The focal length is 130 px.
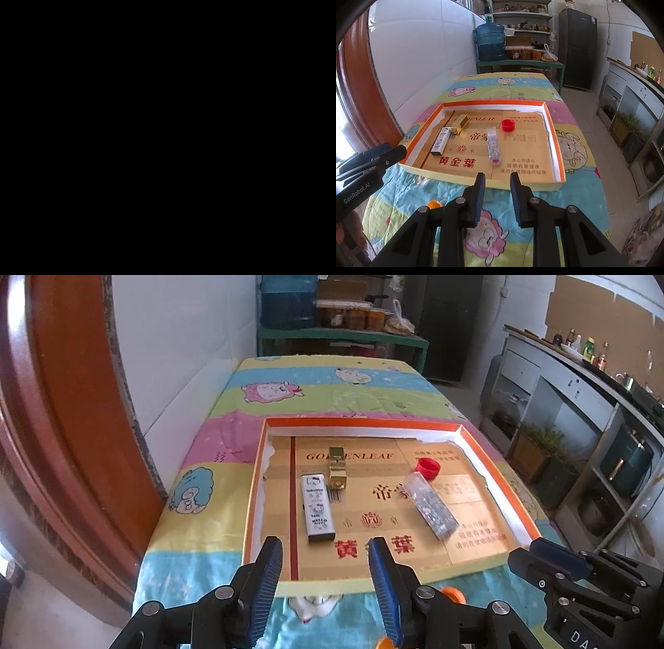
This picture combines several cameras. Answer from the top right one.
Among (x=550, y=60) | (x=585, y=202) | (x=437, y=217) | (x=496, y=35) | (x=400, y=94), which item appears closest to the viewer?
(x=437, y=217)

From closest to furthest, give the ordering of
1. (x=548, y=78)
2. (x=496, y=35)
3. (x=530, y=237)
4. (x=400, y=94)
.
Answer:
(x=530, y=237) < (x=400, y=94) < (x=496, y=35) < (x=548, y=78)

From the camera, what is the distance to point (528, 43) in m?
0.900

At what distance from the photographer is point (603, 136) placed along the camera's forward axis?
0.950 meters

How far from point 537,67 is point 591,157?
1832 mm

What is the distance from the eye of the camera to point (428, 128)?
0.945 feet

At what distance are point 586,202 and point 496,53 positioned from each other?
3.978 ft

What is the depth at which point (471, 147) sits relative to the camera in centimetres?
24.8

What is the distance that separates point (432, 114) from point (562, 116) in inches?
14.04

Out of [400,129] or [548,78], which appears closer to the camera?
[400,129]

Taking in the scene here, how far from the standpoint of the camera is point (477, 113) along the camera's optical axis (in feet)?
1.109

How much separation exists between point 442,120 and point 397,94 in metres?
0.175

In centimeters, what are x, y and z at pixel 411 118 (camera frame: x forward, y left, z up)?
(34.4, 29.3, 8.6)

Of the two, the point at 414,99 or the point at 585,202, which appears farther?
the point at 414,99

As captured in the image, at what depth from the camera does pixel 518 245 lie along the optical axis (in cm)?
12.5

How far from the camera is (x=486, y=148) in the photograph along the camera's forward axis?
0.244 meters

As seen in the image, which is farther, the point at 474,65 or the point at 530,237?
the point at 474,65

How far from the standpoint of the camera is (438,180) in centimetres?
20.1

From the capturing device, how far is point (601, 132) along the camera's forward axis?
988mm

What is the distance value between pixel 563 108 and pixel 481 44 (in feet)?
3.323

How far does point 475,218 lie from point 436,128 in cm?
29.7

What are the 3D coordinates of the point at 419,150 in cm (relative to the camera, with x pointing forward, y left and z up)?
(25.2, 18.5, -1.5)

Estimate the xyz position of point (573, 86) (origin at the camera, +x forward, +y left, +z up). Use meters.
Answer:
(1.751, -1.303, 0.995)
